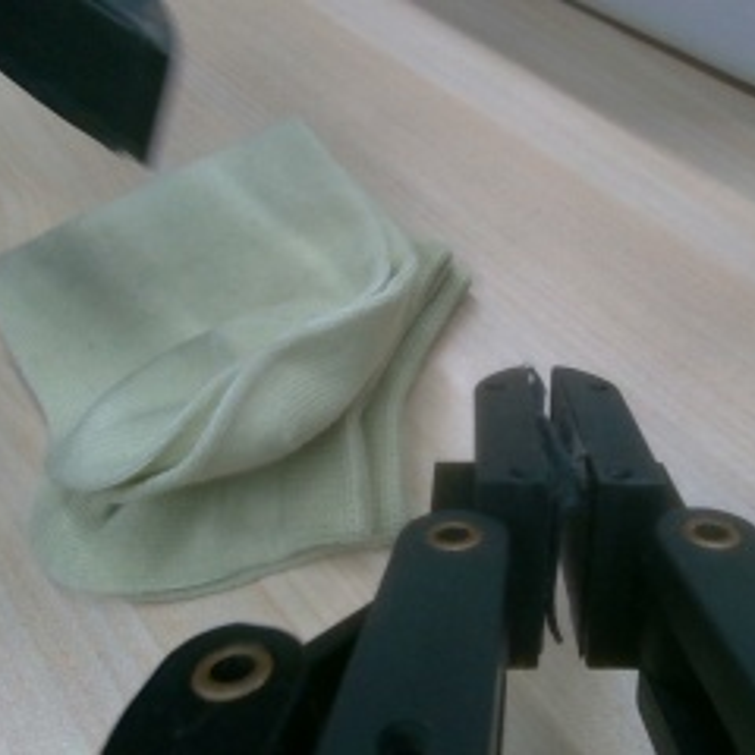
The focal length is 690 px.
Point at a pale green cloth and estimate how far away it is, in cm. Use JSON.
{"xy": [224, 464], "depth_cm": 10.9}
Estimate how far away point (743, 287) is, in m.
0.153
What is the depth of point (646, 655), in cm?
7.1
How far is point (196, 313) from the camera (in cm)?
16.2
